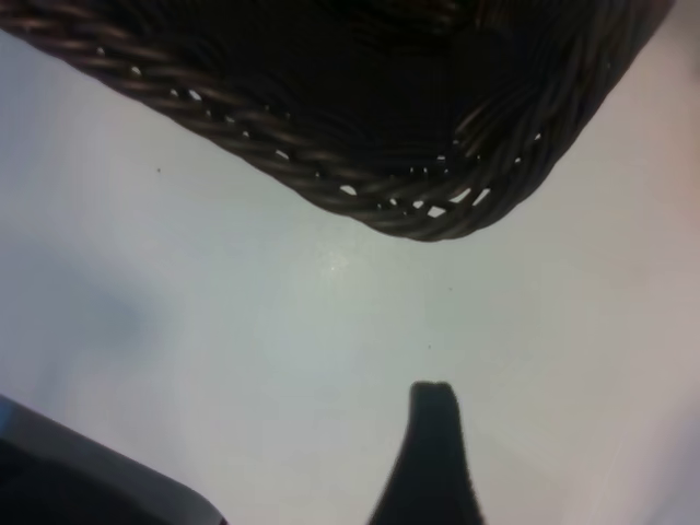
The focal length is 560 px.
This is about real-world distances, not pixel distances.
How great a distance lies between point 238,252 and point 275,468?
0.079 metres

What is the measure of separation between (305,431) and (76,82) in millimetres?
134

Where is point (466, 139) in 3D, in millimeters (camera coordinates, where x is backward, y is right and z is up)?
(-117, 23, 23)

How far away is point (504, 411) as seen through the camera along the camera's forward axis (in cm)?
18.4

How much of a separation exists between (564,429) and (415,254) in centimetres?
7.6

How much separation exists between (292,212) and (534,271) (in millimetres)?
77

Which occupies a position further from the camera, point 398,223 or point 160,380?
point 160,380

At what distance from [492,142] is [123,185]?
120 millimetres

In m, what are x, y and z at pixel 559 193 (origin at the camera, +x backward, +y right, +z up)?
(-0.166, 0.061, 0.017)

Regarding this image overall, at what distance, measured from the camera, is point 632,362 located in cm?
17.6

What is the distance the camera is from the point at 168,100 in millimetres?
113

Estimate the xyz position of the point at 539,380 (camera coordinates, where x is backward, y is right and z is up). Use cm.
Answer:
(-18.0, 6.0, -4.2)

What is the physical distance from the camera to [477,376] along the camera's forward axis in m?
0.182

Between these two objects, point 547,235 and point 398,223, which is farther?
point 547,235

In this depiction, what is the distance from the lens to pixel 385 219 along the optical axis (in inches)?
4.55

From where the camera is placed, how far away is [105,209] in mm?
181

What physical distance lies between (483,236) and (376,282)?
0.119 feet

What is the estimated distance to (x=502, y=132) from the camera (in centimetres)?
11.3

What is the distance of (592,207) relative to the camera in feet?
0.546

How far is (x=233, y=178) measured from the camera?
0.175 m

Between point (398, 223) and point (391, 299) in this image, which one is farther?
point (391, 299)
